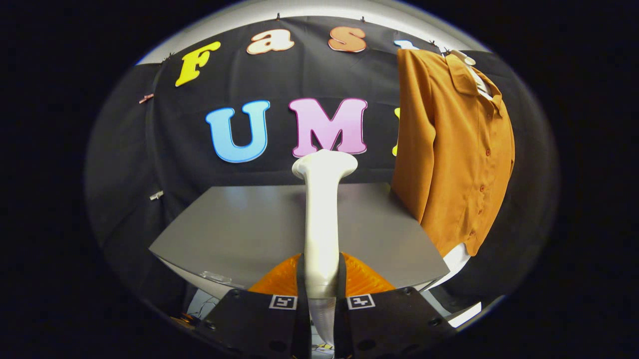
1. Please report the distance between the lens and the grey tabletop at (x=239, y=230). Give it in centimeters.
25 cm.
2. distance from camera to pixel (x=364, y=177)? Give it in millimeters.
839 mm.
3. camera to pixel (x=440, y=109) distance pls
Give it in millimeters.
190 mm.
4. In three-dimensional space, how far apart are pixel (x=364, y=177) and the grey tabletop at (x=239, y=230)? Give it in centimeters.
70 cm.
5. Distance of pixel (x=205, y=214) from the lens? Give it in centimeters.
29 cm.
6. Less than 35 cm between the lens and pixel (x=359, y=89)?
No.
